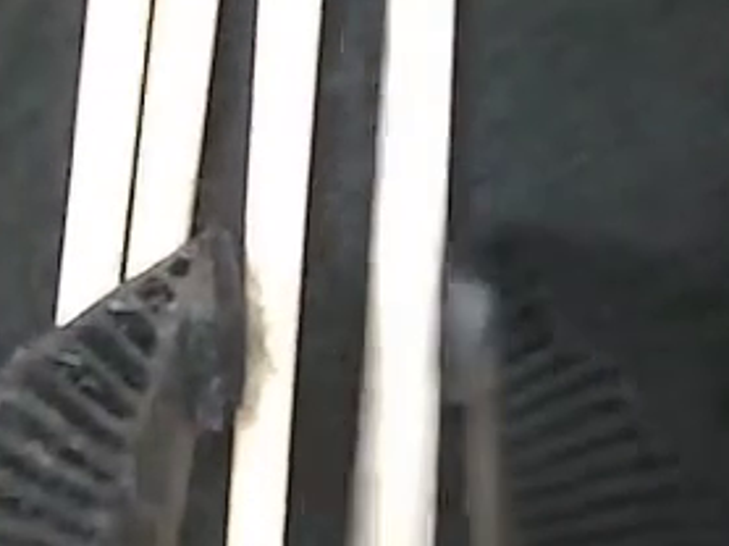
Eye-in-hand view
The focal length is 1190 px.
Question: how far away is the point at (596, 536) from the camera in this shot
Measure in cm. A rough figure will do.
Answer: It's about 9 centimetres away.

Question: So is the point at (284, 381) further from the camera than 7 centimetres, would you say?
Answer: yes

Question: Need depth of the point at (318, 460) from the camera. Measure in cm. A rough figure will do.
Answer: Maybe 13 centimetres.

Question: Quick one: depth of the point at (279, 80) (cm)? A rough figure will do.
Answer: Roughly 11 centimetres.

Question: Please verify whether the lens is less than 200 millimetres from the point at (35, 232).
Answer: yes

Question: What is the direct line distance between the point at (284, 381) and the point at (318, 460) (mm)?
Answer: About 9 millimetres, straight-line.

